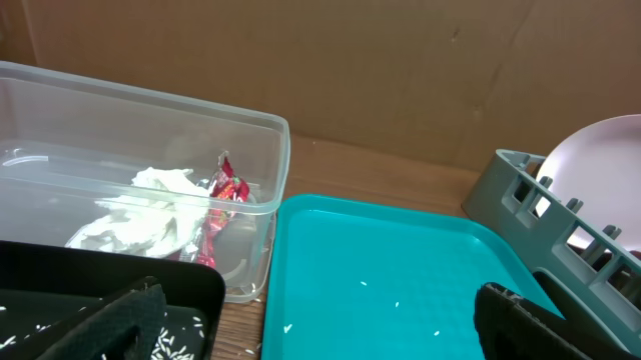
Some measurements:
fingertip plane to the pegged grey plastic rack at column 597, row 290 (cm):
16.8
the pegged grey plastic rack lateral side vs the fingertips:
right
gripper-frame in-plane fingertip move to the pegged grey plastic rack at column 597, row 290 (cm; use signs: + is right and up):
[27.3, -16.5]
